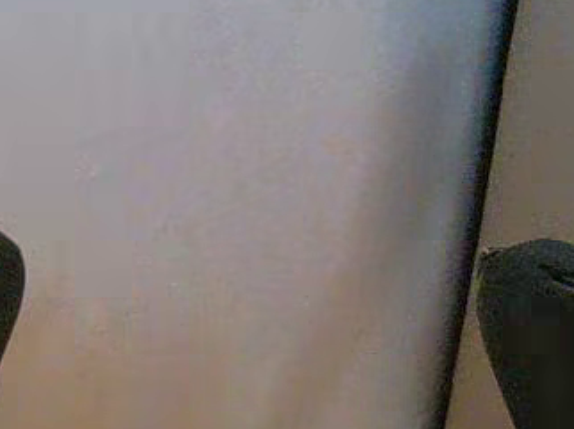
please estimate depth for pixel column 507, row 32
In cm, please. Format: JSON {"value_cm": 48.1}
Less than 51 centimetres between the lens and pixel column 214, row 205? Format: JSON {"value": true}
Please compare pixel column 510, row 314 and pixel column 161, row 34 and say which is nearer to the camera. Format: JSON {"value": "pixel column 510, row 314"}
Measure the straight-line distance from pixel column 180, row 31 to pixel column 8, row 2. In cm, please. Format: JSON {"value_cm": 7.2}
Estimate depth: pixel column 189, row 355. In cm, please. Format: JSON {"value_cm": 37.6}
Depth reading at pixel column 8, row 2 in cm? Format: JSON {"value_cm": 20.4}
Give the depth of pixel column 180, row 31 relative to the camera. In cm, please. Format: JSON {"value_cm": 26.3}
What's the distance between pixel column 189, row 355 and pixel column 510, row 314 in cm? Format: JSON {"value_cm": 29.6}
